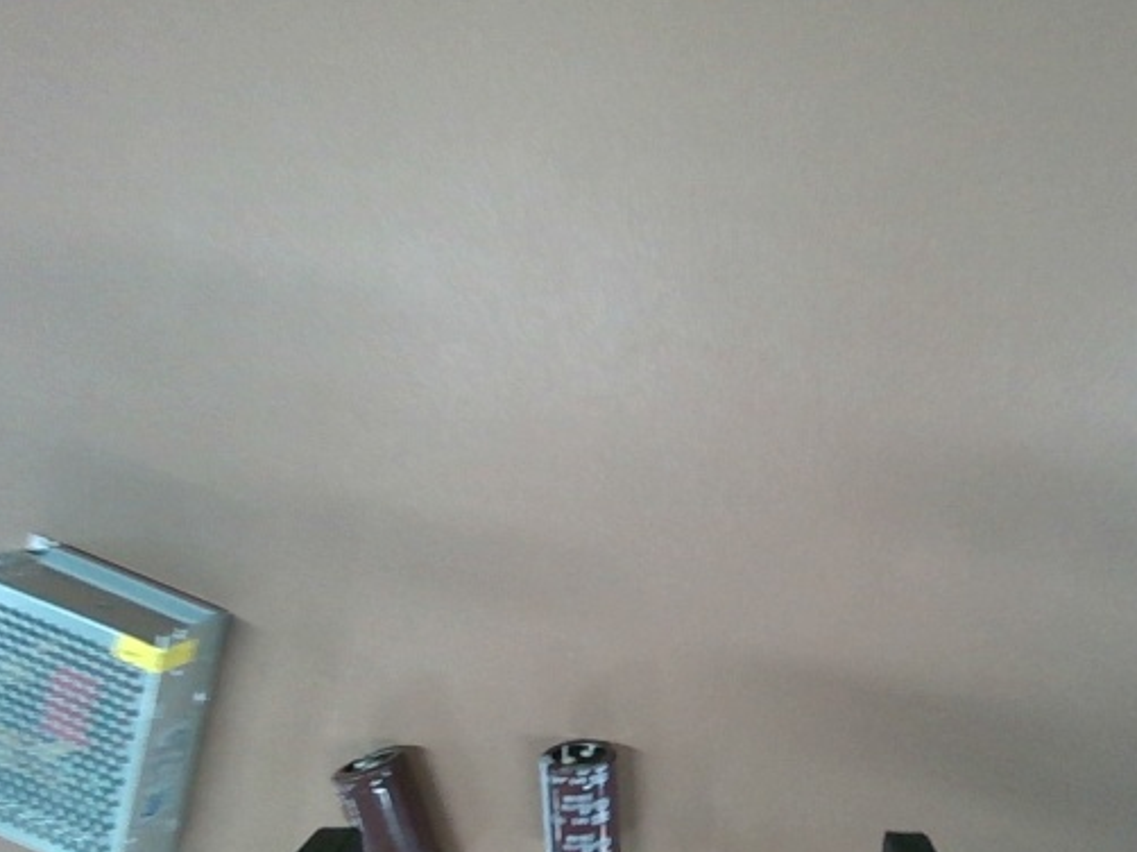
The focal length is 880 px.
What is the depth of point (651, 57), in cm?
30.8
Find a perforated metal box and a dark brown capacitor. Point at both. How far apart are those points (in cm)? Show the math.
Perforated metal box: at (78, 662), depth ≈ 34.8 cm
Dark brown capacitor: at (381, 796), depth ≈ 35.6 cm
Offset across the image ≈ 13.2 cm
Depth offset = 35.6 − 34.8 = 0.8 cm
Total distance = √(offset across the image² + depth offset²) = √(13.2² + 0.8²) = 13.2 cm
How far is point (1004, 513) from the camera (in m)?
0.316
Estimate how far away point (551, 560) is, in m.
0.347
